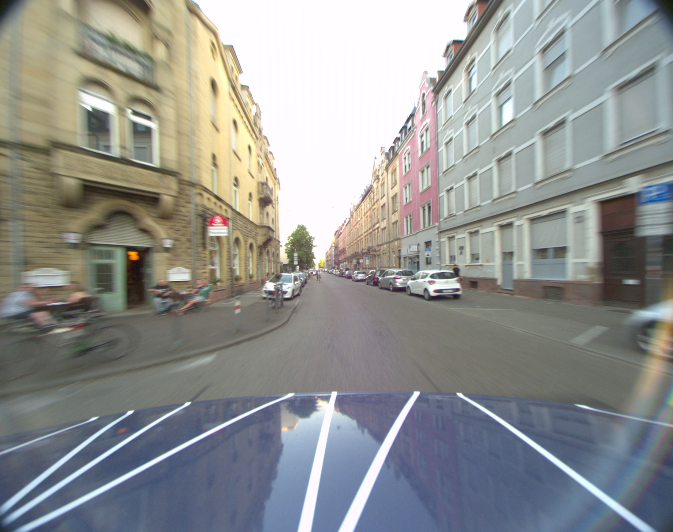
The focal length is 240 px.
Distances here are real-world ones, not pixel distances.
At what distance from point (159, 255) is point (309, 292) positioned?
11.4 metres

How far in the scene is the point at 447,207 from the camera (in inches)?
736

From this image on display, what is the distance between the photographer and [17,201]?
6.93 m

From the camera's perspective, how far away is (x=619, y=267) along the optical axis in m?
8.86

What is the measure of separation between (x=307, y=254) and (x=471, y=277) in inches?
1458

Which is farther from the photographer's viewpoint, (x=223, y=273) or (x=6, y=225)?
(x=223, y=273)

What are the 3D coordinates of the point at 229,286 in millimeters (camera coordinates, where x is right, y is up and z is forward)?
(-6114, -1171, 13760)

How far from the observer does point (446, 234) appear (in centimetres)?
1867

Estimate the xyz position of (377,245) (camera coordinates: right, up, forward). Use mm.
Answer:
(6600, 3288, 39185)

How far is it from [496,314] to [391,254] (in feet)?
79.8

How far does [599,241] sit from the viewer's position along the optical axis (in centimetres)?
880

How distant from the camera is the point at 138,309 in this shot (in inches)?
410

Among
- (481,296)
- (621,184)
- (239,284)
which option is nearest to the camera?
(621,184)

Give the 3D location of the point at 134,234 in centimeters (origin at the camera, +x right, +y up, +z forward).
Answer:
(-753, 118, 903)

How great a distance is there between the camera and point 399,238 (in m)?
29.2

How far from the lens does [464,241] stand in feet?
54.0

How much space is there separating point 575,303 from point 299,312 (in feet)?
35.7

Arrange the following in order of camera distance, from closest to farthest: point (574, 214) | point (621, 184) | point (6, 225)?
point (6, 225) < point (621, 184) < point (574, 214)

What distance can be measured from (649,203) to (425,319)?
577 centimetres

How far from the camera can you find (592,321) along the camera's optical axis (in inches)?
281

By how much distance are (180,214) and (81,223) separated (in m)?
2.91

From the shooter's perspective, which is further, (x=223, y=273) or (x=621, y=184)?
(x=223, y=273)

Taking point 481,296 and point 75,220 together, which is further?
point 481,296
